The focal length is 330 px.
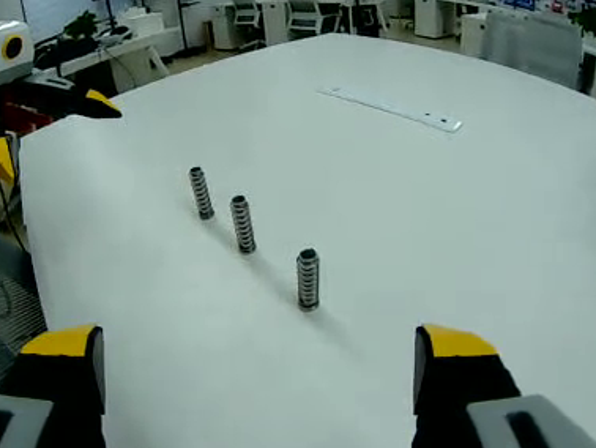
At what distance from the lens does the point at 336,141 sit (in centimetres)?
46.9

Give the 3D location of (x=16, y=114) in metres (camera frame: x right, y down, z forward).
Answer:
(-0.315, -0.113, 0.259)

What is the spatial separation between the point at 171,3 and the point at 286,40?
1991 mm

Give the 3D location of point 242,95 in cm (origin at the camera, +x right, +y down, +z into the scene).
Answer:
(-11.5, -26.8, 65.1)

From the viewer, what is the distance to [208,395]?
0.20 meters

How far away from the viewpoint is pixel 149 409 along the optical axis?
19.2 cm

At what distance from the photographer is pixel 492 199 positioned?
346 mm

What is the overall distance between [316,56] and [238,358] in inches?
34.86

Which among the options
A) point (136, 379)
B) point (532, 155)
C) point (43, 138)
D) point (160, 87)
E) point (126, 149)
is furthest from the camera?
point (160, 87)

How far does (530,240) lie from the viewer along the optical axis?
0.29 metres

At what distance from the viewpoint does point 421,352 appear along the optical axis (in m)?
0.11

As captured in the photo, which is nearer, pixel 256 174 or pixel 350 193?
pixel 350 193

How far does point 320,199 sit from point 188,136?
0.28 meters

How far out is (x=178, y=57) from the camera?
4282mm

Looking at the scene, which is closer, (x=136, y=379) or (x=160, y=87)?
(x=136, y=379)

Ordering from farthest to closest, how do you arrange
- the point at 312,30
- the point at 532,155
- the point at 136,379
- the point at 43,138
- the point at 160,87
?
the point at 312,30, the point at 160,87, the point at 43,138, the point at 532,155, the point at 136,379

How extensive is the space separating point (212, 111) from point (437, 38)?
5.39 m

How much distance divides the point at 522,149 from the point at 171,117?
0.64 metres

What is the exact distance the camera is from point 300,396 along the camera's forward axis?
20.4 centimetres

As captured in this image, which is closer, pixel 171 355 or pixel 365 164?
pixel 171 355

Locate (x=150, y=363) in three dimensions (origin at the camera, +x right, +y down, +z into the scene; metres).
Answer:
(-0.108, 0.110, 0.221)

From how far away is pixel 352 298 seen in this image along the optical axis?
265 millimetres

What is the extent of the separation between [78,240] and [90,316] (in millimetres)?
122
